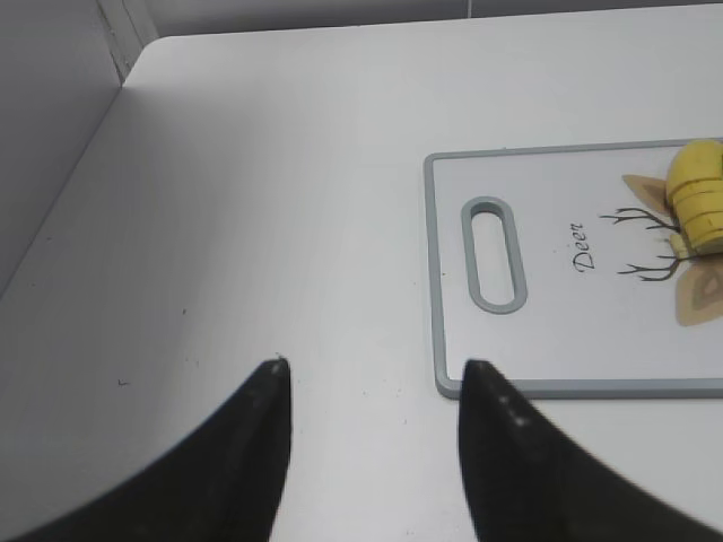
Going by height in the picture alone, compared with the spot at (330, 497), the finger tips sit higher.
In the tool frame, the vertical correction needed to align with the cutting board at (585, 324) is 10.1 centimetres down.
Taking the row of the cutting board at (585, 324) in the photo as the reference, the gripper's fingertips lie below it.
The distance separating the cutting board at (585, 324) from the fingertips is 28.7 centimetres.
